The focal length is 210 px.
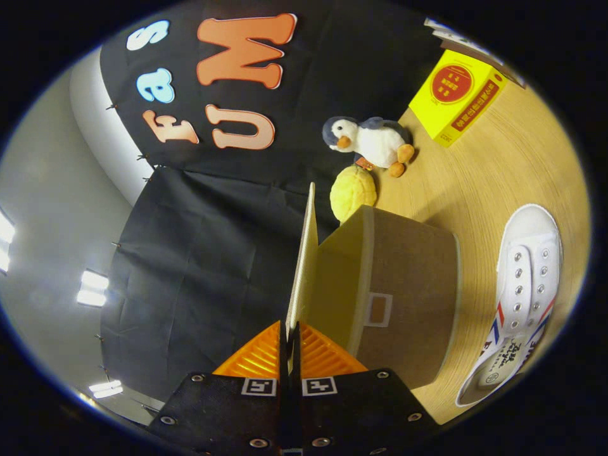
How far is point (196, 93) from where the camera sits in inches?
22.00

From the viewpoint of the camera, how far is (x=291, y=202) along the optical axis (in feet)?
3.772

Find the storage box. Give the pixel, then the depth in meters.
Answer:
(402,297), 0.179 meters

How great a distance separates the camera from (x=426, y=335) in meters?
0.167

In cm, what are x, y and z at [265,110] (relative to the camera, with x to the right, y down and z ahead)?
(-13.4, -51.1, 65.8)

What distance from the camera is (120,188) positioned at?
6.889 ft

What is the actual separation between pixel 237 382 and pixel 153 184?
1.543 meters

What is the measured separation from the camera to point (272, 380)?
62 mm

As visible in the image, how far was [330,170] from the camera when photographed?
0.981m

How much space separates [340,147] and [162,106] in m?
0.848

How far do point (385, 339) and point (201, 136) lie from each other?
1.094m

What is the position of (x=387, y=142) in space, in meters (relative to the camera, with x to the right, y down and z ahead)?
(0.187, -0.219, 0.400)

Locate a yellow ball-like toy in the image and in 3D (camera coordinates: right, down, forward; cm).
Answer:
(353, 193), at (12.8, -10.3, 52.4)

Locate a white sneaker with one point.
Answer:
(519, 304)

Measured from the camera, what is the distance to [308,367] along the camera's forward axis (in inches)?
3.17

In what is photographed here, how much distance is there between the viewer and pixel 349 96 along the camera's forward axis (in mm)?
534

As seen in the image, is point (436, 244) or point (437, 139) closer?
point (436, 244)

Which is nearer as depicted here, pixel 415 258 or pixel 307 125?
pixel 415 258

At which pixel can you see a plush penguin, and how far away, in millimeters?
(370, 142), 420 millimeters

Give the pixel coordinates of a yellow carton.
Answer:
(456,95)

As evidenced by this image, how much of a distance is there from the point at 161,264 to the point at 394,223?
1169mm

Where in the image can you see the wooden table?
[510, 164]

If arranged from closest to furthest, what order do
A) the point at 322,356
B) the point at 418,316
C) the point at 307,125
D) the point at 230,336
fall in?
the point at 322,356, the point at 418,316, the point at 307,125, the point at 230,336
